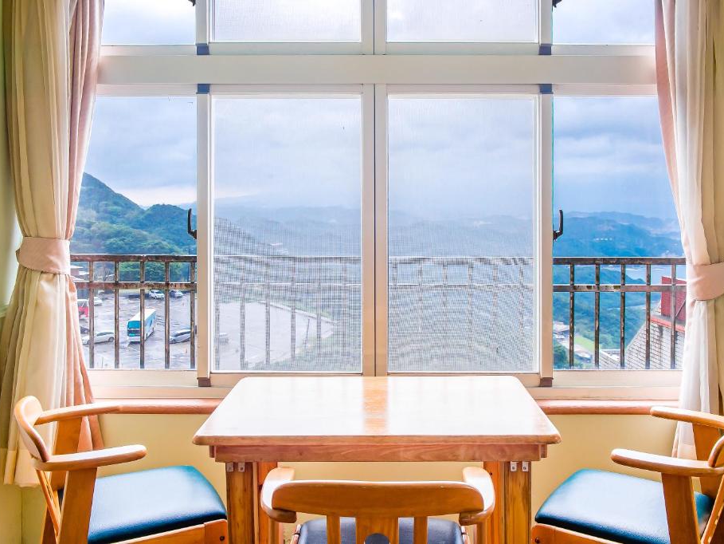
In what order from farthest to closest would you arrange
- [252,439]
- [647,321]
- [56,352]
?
[647,321], [56,352], [252,439]

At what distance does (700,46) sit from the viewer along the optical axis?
208 centimetres

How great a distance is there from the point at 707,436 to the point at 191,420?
187 centimetres

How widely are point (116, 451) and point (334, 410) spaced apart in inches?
24.3

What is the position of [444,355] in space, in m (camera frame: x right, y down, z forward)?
(0.35, 0.35, 2.36)

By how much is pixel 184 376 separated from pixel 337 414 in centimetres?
102

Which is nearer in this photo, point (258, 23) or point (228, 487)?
point (228, 487)

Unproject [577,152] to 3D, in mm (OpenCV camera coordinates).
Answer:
(912, -505, 2366)

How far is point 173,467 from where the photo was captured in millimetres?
2032

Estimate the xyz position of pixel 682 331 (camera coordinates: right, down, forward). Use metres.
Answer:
(1.38, 0.26, 2.40)

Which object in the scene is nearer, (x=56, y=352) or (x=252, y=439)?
(x=252, y=439)

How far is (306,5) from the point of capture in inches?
91.1

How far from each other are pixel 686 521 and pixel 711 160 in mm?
1313

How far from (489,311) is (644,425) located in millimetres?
767

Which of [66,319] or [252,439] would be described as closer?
[252,439]

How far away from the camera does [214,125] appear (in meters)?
2.32

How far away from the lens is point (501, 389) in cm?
193

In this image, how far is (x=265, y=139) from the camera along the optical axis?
2324 millimetres

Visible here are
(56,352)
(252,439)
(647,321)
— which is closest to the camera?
(252,439)

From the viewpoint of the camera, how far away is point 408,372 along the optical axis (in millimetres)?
2355

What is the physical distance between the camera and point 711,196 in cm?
208

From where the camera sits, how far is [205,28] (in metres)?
2.28

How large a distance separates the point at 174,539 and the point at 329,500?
0.81 m
